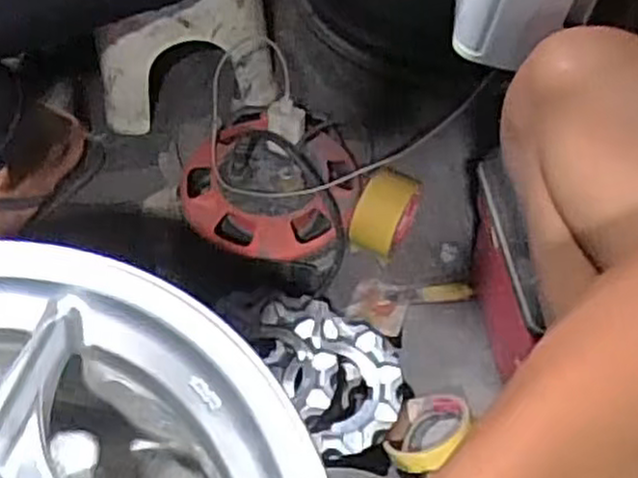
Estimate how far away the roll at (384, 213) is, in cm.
84.4
